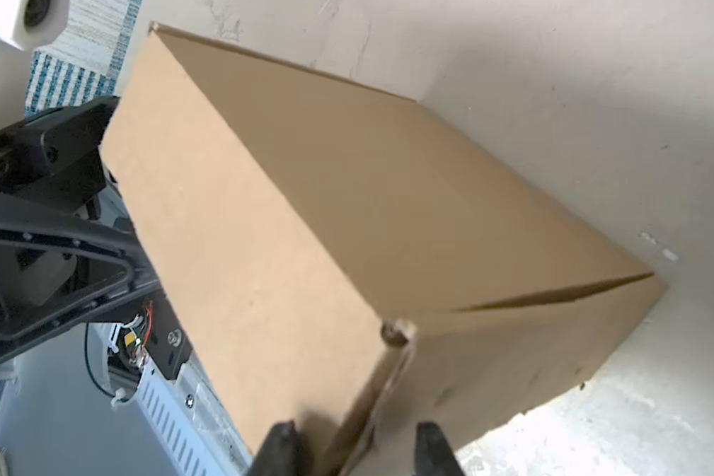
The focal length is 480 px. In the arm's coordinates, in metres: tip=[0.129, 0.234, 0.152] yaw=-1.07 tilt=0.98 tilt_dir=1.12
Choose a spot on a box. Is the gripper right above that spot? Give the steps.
Box: at (390, 291)
Spot straight below the gripper: (352, 457)
Offset right in the image ~ 0.013 m
Offset up in the image ~ 0.030 m
Image right, in the arm's axes = (cos(yaw), sin(yaw)) = (cos(-1.07), sin(-1.07)) = (0.480, -0.877)
Image up, in the arm's axes = (-sin(yaw), cos(yaw)) = (0.877, 0.480)
Move = offset right * image right + offset up * image up = 0.013 * (0.480, -0.877) + 0.030 * (0.877, 0.480) = (0.033, 0.003) m
Goal = tip + move = (0.129, 0.234) + (0.033, 0.003) = (0.162, 0.237) m
Distance to move = sqrt(0.033**2 + 0.003**2) = 0.033 m
Lined up (within 0.02 m)? 0.033 >= 0.02, so no
